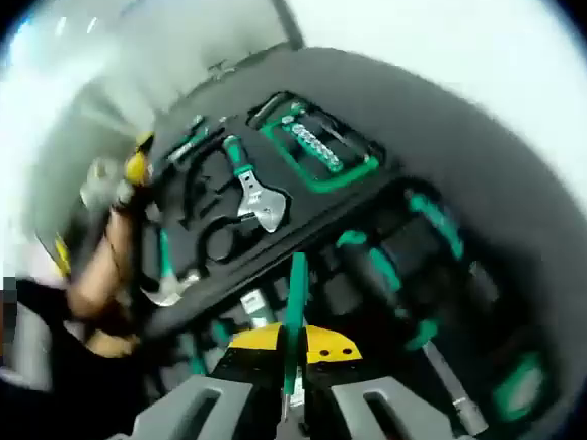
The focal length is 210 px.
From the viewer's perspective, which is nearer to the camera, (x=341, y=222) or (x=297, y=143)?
(x=341, y=222)

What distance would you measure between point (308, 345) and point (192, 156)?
1.167 feet

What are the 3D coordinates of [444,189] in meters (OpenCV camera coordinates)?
(0.135, -0.029, 0.157)

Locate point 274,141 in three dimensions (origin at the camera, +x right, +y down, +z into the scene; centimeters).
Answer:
(-2.5, -10.2, 26.5)

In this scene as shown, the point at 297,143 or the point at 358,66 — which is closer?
the point at 297,143

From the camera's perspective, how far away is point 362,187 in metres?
0.18

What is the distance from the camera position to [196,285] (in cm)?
19.7

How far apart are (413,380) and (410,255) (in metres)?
0.09

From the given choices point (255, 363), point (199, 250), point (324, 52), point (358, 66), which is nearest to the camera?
point (255, 363)

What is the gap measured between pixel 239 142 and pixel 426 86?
338 millimetres

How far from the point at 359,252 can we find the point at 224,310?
127mm

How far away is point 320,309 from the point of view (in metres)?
0.15

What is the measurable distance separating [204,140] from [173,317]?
0.987 ft

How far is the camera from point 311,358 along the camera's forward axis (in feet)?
0.24

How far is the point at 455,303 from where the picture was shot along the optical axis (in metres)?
0.11

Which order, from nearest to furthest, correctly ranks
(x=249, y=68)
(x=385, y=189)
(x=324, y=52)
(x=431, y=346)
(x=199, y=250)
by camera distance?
(x=431, y=346), (x=385, y=189), (x=199, y=250), (x=324, y=52), (x=249, y=68)

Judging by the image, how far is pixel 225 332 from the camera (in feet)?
0.54

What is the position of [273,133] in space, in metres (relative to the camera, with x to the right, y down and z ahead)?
(-0.028, -0.119, 0.277)

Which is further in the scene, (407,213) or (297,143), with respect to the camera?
(297,143)

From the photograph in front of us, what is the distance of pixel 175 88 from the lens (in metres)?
0.64

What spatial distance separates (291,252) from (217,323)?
96mm

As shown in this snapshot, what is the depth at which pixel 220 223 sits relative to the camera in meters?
0.23

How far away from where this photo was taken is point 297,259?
0.469 feet
